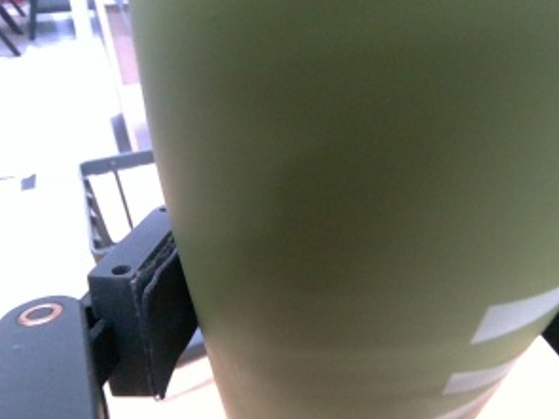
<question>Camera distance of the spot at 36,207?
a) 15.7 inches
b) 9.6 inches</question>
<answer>a</answer>
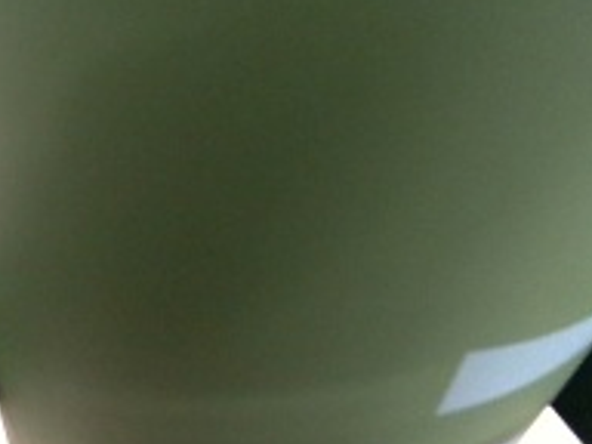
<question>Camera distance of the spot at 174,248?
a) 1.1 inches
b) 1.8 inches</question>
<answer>b</answer>
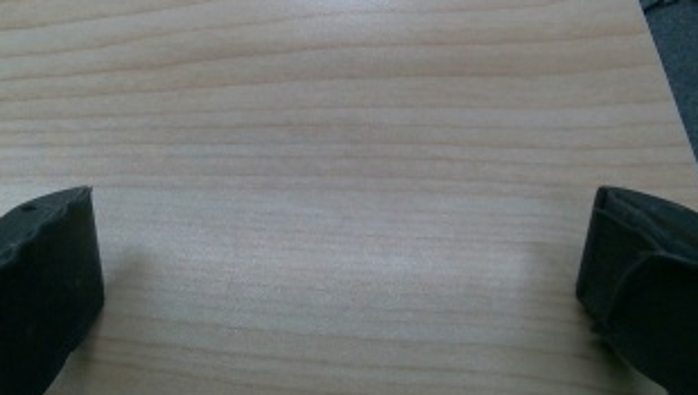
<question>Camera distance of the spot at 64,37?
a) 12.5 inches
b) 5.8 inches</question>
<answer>b</answer>
